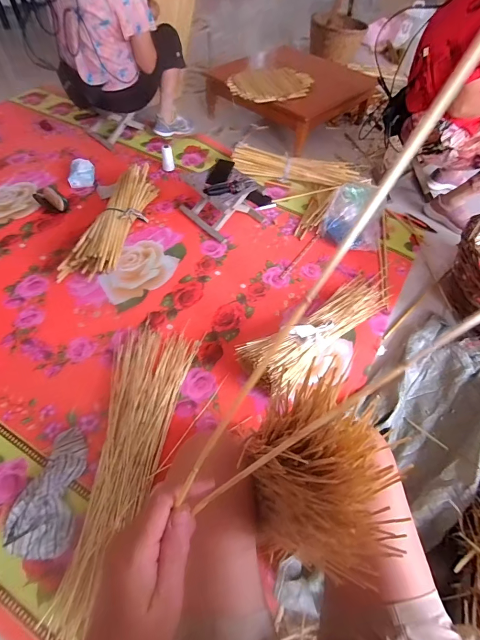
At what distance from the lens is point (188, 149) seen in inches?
67.73

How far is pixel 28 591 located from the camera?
696 mm

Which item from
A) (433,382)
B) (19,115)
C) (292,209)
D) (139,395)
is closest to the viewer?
(139,395)

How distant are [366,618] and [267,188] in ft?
4.983

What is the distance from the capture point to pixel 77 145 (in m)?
1.751

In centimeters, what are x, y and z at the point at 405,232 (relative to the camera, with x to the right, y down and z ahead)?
(71.1, -37.4, 144.8)

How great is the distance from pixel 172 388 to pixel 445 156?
1330mm

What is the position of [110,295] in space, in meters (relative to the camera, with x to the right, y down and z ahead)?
(-0.444, -0.083, 1.158)

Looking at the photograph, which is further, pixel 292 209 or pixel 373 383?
pixel 292 209

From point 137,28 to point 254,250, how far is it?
98.0 cm

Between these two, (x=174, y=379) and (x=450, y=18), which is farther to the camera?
(x=450, y=18)

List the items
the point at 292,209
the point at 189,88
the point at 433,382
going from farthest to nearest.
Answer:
1. the point at 189,88
2. the point at 292,209
3. the point at 433,382

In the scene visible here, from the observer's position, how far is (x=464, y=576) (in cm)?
68.0

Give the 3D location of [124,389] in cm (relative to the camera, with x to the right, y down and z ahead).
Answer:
(-32.1, 19.2, 93.9)

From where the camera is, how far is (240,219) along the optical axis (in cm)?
140.3

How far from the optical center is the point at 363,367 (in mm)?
1041

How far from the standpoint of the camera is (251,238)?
1.354 metres

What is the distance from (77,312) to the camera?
1122 millimetres

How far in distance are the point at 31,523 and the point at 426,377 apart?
111.6 centimetres

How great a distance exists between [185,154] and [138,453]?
58.10 inches

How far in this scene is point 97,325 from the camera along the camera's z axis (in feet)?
3.613

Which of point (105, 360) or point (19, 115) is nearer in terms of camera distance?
point (105, 360)

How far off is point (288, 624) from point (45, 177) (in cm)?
182.6
